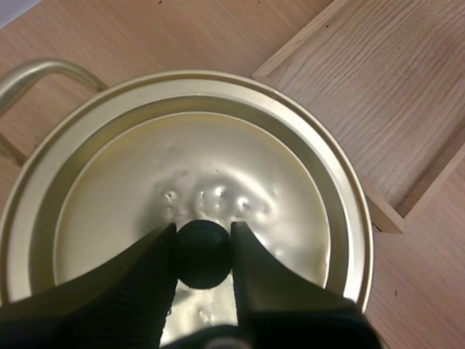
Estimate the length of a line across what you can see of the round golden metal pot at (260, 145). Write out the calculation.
Physical size ≈ 15.8 cm
Opposite edges: (16, 181), (360, 186)
Size in the image = √((360 - 16)² + (186 - 181)²) = 344 px
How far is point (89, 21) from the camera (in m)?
0.204
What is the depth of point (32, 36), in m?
0.195
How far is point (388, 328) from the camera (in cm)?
21.7
